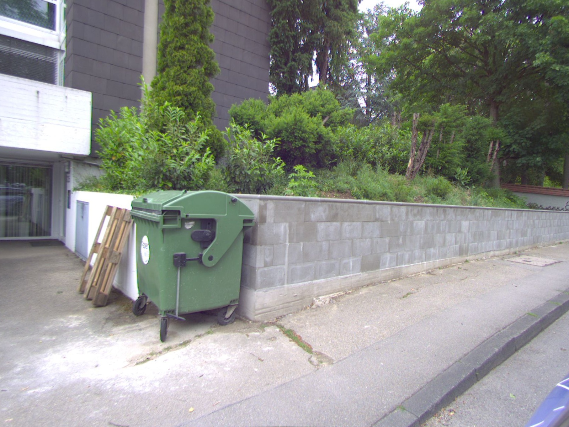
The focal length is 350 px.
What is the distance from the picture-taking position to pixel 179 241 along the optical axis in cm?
346

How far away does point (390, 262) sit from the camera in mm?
5829

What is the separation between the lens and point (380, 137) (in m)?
12.0

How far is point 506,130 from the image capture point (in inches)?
591

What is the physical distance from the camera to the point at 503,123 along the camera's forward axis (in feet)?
59.1

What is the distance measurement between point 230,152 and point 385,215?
2688 mm

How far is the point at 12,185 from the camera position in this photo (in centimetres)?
925

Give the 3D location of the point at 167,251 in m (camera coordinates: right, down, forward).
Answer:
(-1.12, 0.35, 3.40)

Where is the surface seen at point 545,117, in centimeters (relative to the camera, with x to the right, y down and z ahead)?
(1225, -432, 1651)

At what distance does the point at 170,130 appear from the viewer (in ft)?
17.2

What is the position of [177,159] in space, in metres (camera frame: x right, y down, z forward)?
(-1.50, -0.72, 4.95)

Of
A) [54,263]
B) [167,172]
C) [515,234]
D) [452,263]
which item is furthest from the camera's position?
[515,234]

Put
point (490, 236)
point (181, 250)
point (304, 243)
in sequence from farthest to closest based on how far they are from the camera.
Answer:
point (490, 236) > point (304, 243) > point (181, 250)

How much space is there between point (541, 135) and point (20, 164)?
21415mm

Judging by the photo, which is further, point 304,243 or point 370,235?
point 370,235

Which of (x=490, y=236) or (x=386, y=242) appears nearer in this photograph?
(x=386, y=242)

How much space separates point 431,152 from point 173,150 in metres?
10.9

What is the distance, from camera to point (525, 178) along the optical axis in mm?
22780

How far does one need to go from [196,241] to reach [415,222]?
4.25 meters

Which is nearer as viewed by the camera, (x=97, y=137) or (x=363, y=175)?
(x=97, y=137)

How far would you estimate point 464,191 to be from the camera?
12555 millimetres

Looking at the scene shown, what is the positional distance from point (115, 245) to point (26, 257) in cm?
362

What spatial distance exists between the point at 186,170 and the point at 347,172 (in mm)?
5001
